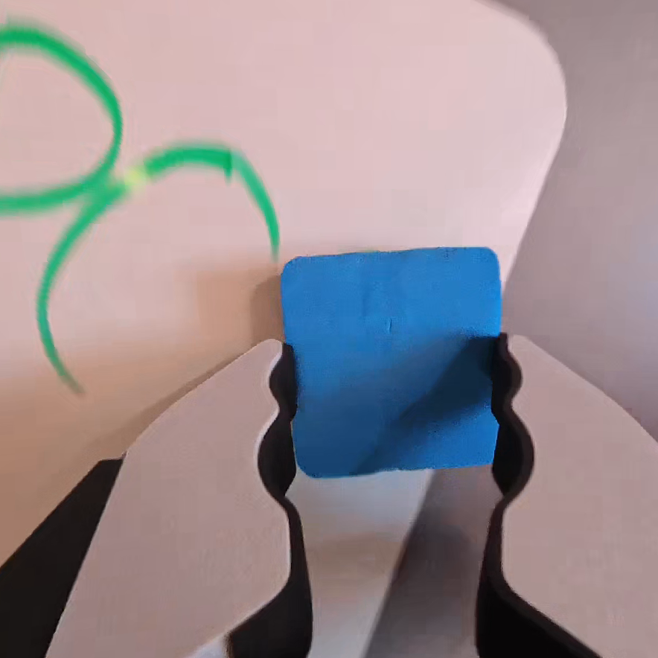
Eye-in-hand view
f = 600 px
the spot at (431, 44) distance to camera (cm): 15.2
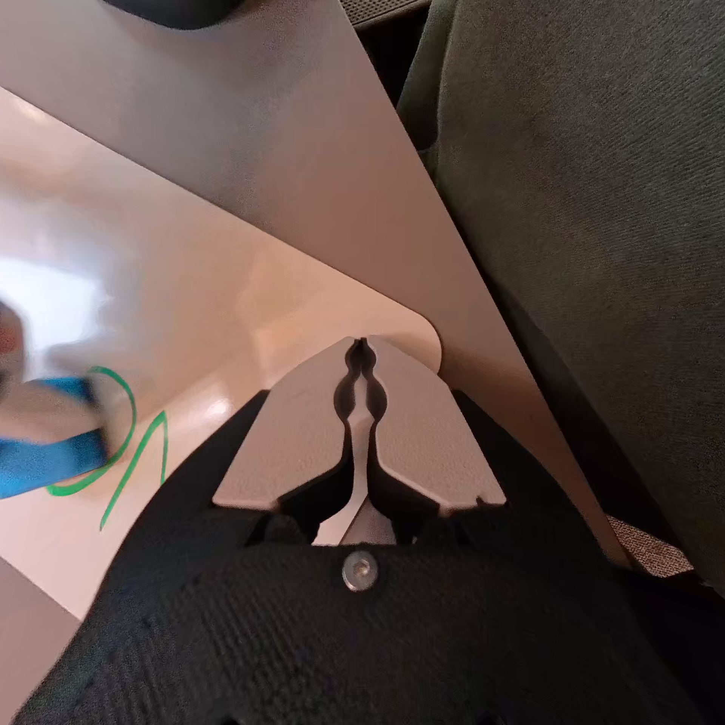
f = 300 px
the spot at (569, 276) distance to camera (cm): 11.2
